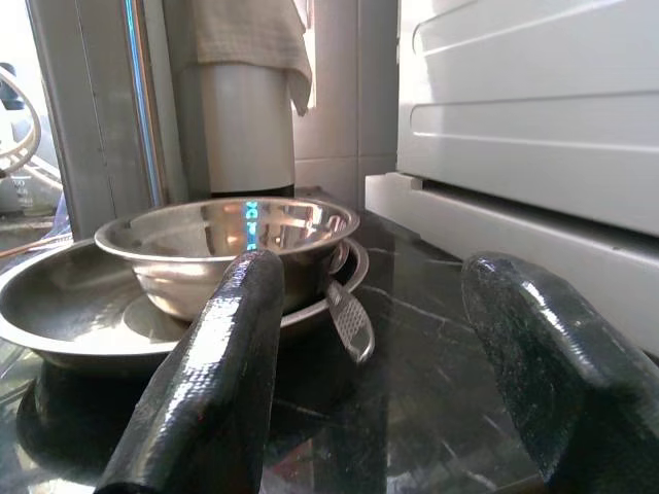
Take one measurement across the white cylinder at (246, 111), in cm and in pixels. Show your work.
Actual size ≈ 13.8 cm
Endpoints: (243, 64), (252, 189)
Size in the image = sqrt((252 - 243)^2 + (189 - 64)^2) = 125 px
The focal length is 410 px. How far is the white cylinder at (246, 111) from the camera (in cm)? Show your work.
Distance = focal length * actual size / size in the image = 410 * 13.8 / 125 = 45.3 cm
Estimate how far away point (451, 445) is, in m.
0.149
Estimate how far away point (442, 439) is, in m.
0.151
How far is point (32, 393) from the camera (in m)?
0.179
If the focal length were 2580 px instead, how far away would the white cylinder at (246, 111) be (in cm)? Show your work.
Distance = focal length * actual size / size in the image = 2580 * 13.8 / 125 = 284.8 cm
